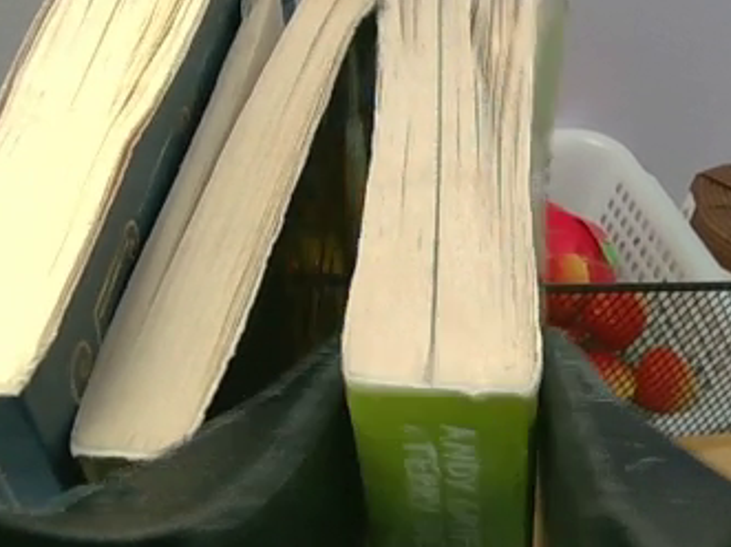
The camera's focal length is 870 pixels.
If one person said the dark blue book seen at 82,62 is left of the green book seen at 440,358 and another said the green book seen at 440,358 is left of the dark blue book seen at 82,62, which claim would be right, the first claim or the second claim?
the first claim
Rejecting the object shown lower in the frame, which of the green book seen at 440,358 or the dark blue book seen at 82,62 would be chosen?
the dark blue book
To crop the green book seen at 440,358 out of this picture while leaving the dark blue book seen at 82,62 in, which edge, right or left, should the crop come from?
right
